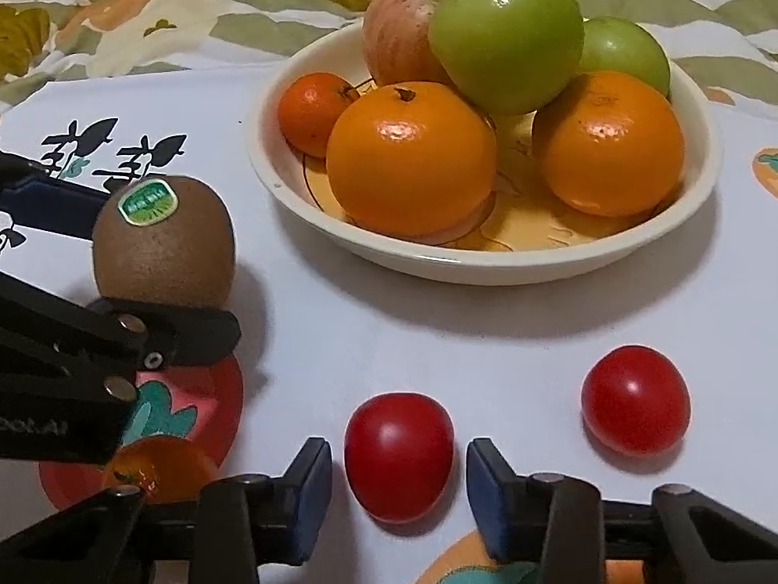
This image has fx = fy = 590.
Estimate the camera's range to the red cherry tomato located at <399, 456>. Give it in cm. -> Maybe 14.9 centimetres.
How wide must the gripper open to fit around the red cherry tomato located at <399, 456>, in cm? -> roughly 3.0 centimetres
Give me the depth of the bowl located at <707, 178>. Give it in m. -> 0.187 metres or so.
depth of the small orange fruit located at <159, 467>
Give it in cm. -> Roughly 14.4 centimetres from the viewpoint.
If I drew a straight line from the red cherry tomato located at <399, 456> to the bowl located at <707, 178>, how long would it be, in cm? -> About 14.8 centimetres.
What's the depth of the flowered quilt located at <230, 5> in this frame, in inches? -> The depth is 31.8 inches.
